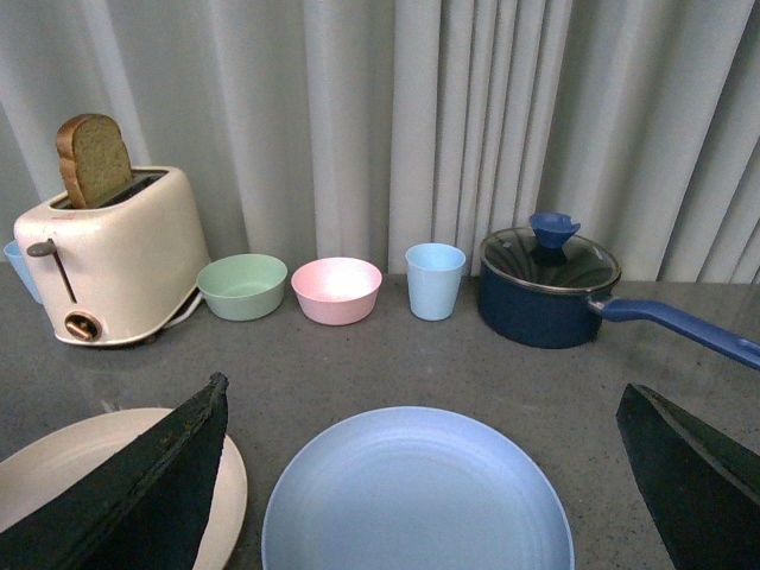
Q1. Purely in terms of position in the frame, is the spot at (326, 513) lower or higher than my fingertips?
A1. lower

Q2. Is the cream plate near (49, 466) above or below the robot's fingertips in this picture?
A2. below

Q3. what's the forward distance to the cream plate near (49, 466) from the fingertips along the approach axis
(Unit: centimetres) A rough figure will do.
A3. 19 cm

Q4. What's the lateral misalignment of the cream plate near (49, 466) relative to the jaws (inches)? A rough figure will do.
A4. left 11 in

